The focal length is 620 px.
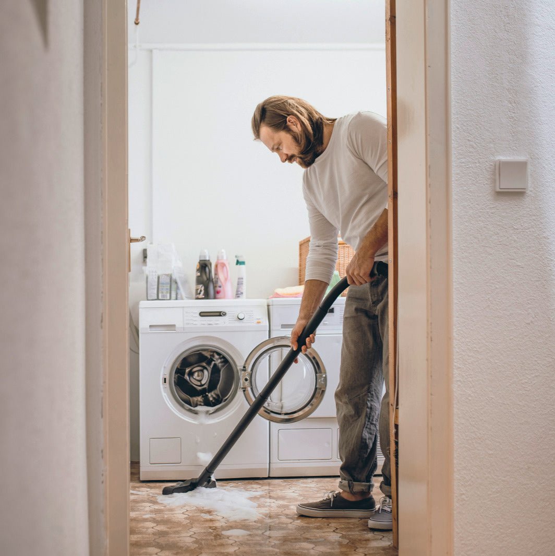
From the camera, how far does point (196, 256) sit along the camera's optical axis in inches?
137

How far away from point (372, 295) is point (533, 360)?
78 cm

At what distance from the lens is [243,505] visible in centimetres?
238

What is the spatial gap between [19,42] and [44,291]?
0.30 metres

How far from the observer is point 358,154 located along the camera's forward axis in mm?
2031

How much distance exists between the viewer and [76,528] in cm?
103

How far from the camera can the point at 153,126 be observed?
3.52 meters

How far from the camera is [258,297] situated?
3523 mm

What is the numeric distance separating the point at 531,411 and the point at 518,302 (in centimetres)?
23

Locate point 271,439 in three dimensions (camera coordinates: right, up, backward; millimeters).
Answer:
(-28, -743, -2867)

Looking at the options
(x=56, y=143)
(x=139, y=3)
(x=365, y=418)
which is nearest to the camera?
(x=56, y=143)

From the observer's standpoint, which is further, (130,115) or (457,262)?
(130,115)

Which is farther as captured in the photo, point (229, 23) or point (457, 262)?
point (229, 23)

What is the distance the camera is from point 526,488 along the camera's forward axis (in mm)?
1289

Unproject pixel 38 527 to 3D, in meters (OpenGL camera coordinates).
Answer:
(-0.29, -0.30, -0.75)

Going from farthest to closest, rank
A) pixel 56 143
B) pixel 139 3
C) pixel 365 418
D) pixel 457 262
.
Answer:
pixel 139 3 > pixel 365 418 > pixel 457 262 > pixel 56 143

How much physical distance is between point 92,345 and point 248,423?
4.12 ft

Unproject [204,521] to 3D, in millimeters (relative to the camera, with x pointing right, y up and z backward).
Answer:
(-253, -840, -2143)

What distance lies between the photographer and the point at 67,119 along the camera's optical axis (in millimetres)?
991

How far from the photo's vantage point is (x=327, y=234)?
237 cm

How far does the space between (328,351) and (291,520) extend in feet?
2.96

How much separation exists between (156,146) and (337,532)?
2355mm
